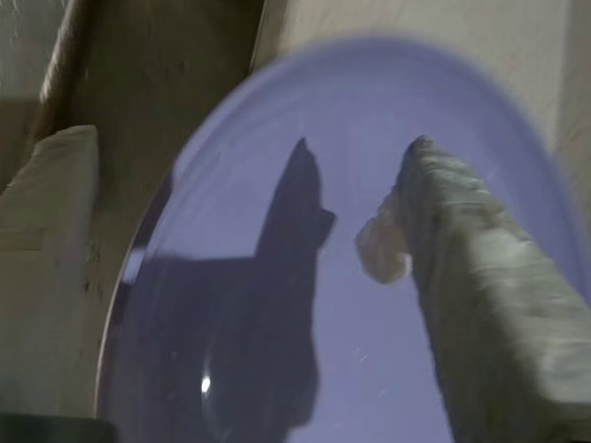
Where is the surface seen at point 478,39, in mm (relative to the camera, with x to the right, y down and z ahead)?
(75, -77, 251)

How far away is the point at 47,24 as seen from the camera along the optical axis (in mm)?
340

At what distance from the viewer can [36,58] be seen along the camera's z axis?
33.5cm

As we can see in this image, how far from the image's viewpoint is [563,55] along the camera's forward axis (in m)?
0.290

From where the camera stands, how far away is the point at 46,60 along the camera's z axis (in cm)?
33.9

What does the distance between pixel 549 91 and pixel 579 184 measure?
4.5cm

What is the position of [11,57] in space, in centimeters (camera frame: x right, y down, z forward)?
(-17.6, -10.2, 32.6)

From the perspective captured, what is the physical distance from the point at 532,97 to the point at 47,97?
0.270 meters

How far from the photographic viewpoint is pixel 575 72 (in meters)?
0.287

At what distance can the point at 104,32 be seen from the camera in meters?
0.354

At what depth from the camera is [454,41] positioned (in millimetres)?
240

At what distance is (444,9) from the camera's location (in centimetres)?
23.7

